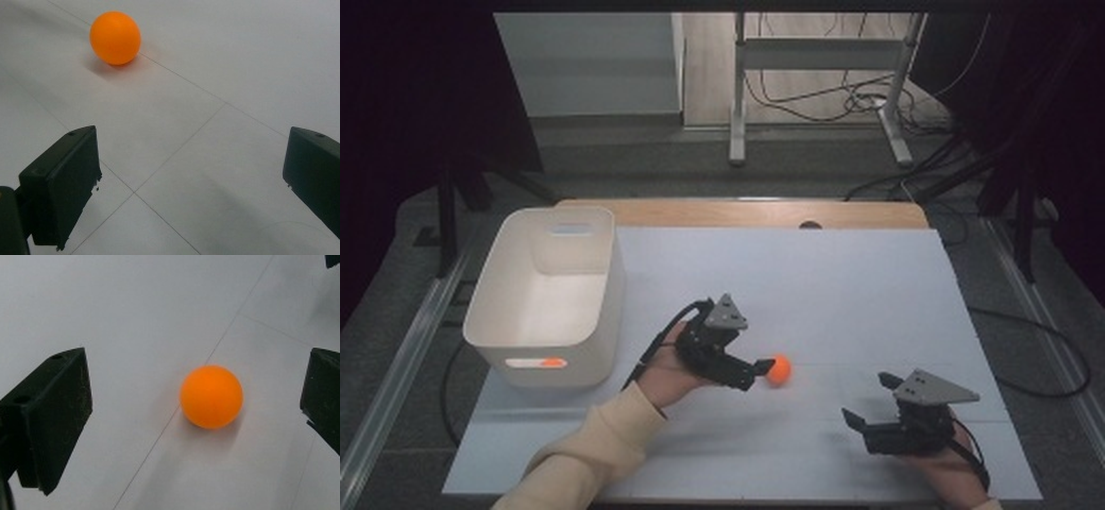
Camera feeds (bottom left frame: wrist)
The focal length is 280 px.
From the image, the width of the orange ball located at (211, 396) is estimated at 4 centimetres.
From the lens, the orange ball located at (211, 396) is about 16 centimetres away.
